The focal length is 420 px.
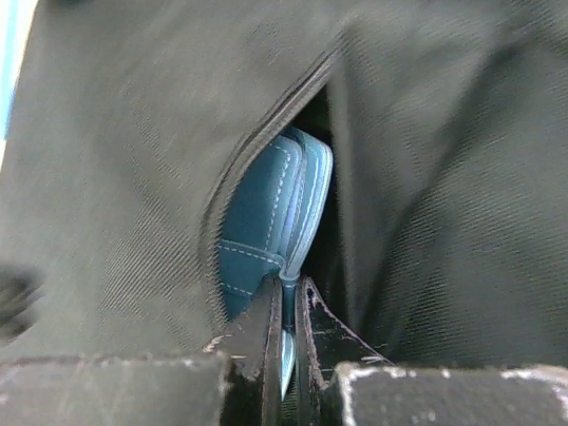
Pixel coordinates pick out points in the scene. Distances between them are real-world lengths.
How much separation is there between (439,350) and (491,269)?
28mm

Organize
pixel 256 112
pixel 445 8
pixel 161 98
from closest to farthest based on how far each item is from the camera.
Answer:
pixel 445 8, pixel 256 112, pixel 161 98

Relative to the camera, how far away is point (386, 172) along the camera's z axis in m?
0.12

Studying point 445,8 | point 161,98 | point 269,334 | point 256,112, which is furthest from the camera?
point 161,98

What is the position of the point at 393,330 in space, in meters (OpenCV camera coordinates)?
(0.034, 0.037, 0.127)

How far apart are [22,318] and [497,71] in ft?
0.42

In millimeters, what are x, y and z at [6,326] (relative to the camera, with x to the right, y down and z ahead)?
(-50, 20, 74)

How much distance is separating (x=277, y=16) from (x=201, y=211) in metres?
0.07

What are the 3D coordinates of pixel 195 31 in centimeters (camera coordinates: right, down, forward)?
(-3.3, -6.8, 15.9)

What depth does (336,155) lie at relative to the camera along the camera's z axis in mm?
128

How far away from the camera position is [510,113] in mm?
113

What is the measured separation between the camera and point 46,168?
0.20 metres

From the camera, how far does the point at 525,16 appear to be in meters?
0.11

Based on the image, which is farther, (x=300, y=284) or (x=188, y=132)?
(x=188, y=132)

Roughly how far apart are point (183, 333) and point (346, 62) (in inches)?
4.25

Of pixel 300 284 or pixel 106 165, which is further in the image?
pixel 106 165

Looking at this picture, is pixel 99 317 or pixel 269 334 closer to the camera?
pixel 269 334

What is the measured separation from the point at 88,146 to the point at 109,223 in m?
0.04

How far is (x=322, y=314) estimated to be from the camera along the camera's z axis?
0.10m

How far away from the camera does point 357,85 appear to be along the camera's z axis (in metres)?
0.12

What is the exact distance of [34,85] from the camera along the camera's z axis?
8.30 inches

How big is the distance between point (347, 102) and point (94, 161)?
0.12 meters

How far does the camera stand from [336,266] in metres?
0.13
